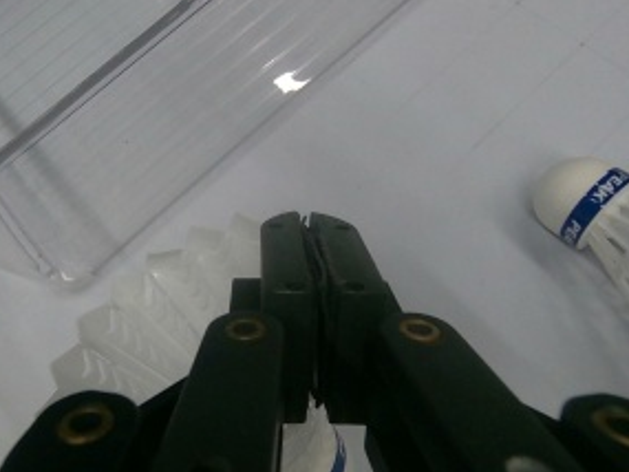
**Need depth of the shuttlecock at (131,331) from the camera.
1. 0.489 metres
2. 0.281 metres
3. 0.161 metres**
3

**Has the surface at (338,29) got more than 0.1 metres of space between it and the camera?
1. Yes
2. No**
1

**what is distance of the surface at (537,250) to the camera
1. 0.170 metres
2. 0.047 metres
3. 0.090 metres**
1

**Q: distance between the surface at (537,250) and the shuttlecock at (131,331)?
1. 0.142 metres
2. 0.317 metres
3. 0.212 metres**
1

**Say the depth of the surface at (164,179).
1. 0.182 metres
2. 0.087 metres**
1

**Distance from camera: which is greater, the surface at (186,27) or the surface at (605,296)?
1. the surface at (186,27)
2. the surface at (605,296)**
1

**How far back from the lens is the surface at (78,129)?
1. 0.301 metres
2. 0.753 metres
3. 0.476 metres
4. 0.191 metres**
4

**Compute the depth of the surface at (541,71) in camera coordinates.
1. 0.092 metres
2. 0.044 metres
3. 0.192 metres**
3

